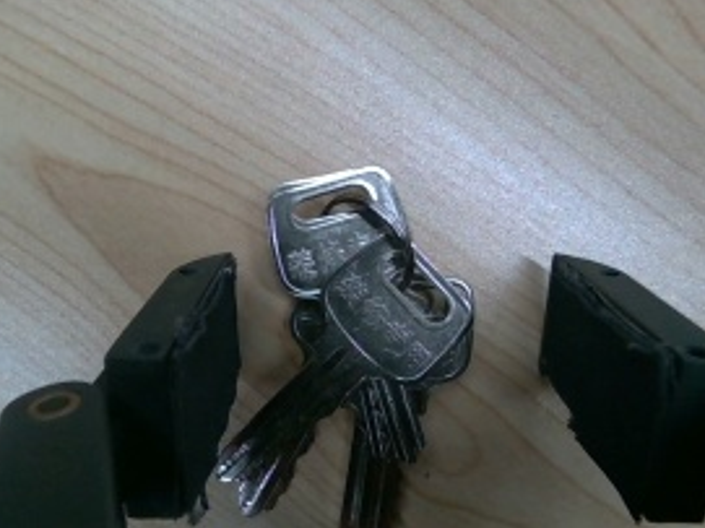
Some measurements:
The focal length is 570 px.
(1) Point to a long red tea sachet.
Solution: not in frame
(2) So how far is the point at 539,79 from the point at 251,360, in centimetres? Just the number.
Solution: 7.7
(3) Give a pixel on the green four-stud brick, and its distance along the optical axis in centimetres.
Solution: no green four-stud brick in this image
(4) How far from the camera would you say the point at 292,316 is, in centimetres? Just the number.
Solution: 10.5
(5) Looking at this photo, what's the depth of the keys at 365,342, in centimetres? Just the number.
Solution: 10.2
